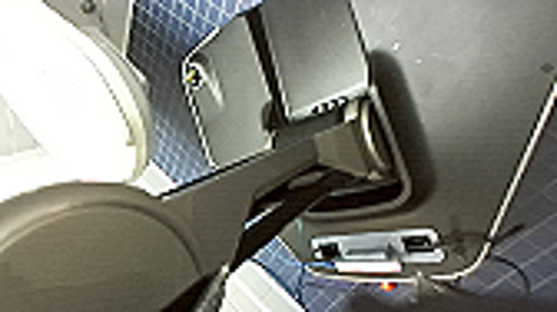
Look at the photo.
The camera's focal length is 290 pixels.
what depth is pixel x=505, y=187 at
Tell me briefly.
Pixel x=505, y=187 sits 377 millimeters from the camera.
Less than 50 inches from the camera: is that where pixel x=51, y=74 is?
yes
